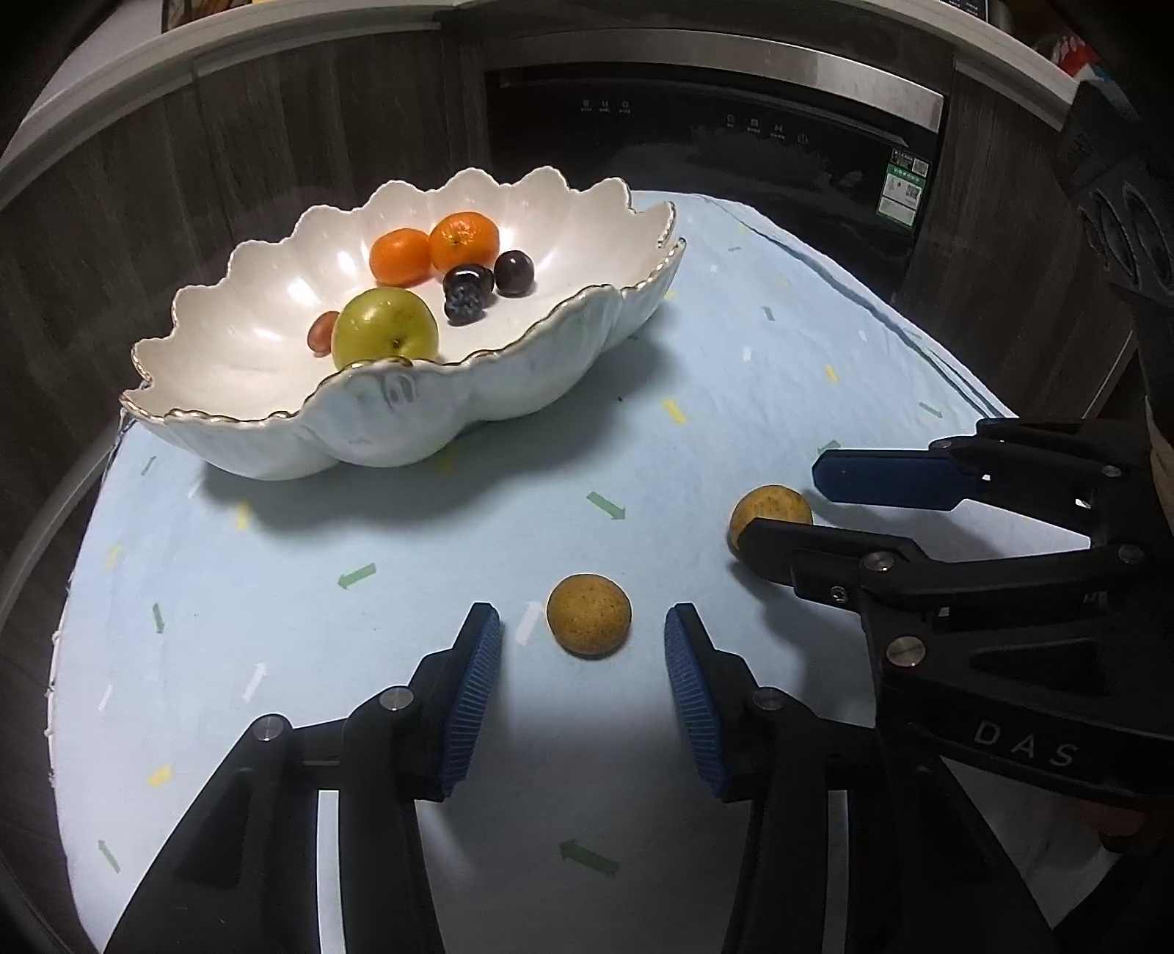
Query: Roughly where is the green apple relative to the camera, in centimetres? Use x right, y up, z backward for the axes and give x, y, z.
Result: (-8.0, 7.0, -15.8)
